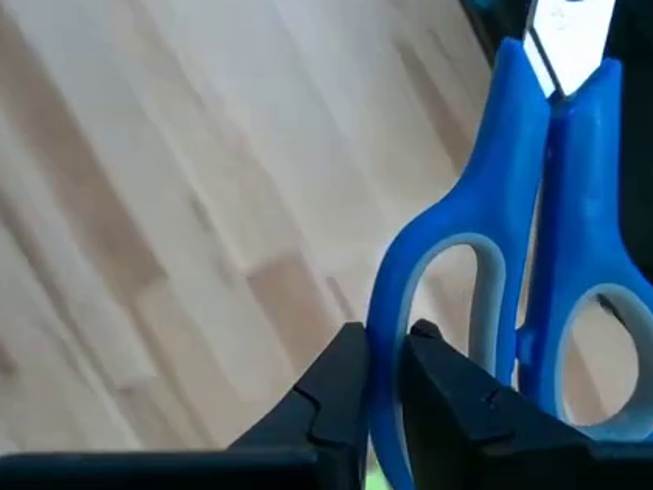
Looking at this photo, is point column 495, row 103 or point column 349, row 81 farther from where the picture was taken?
Point column 349, row 81.

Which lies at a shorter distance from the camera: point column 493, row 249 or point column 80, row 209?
Point column 493, row 249.

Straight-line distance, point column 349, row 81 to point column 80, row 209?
17.7 centimeters.

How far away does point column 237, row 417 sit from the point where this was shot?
31.8 centimeters.

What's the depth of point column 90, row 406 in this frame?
34.0 centimeters.

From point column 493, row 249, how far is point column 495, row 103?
3.1 centimeters.

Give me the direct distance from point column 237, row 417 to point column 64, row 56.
23.4 centimeters.

